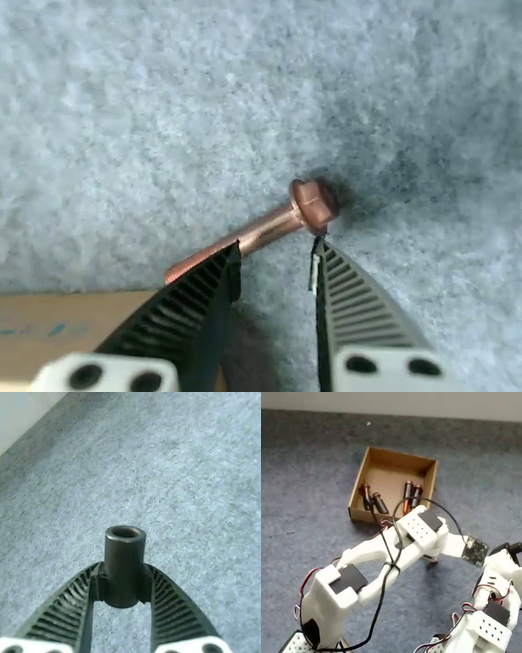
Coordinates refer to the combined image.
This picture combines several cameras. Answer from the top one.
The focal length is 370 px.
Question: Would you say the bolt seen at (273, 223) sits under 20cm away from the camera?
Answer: yes

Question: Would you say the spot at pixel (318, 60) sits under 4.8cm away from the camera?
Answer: no

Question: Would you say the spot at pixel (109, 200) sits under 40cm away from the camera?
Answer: yes

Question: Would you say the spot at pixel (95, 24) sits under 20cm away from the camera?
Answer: yes

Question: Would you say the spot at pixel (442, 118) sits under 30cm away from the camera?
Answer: yes

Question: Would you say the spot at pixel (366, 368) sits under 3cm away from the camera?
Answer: no

